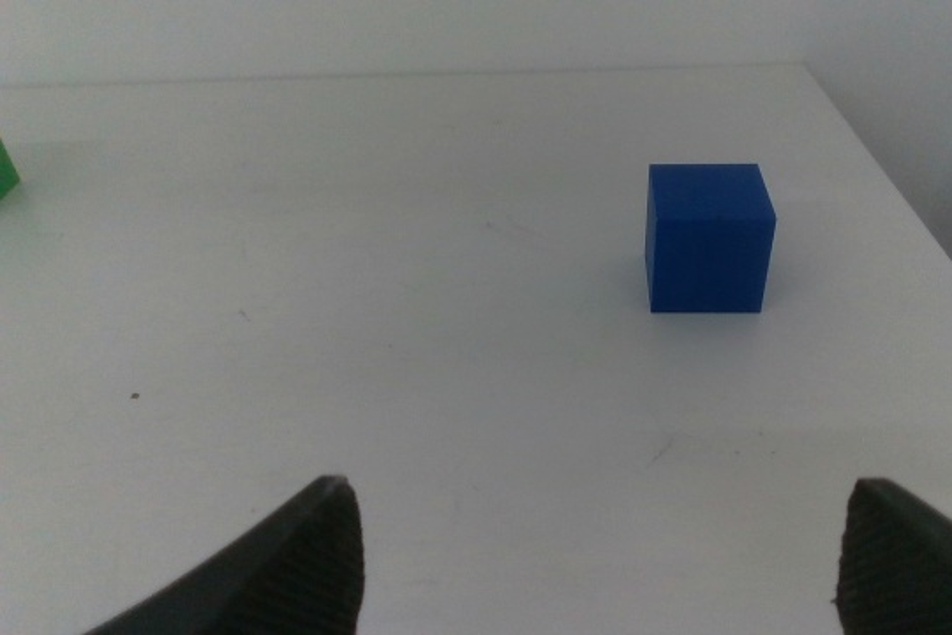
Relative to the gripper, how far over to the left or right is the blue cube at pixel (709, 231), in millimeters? Estimate: 56 millimeters right.
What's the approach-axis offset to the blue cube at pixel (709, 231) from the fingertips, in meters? Roughly 0.235 meters.
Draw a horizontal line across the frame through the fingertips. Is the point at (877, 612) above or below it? In the frame, the point at (877, 612) is below the fingertips.
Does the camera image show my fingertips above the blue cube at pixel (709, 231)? No.
